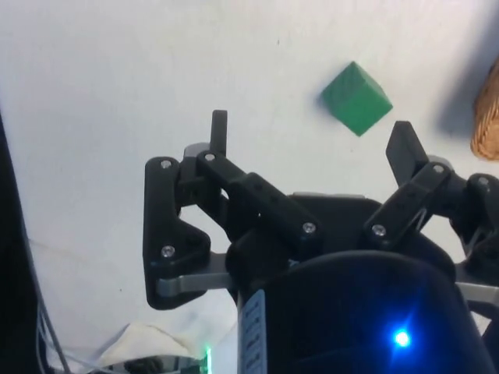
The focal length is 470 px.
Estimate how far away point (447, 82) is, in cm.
55.8
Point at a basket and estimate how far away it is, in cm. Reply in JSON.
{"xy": [487, 118], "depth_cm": 52.0}
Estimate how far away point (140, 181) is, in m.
0.611
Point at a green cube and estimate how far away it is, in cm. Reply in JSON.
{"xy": [357, 99], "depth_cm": 50.4}
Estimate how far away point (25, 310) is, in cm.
72.2
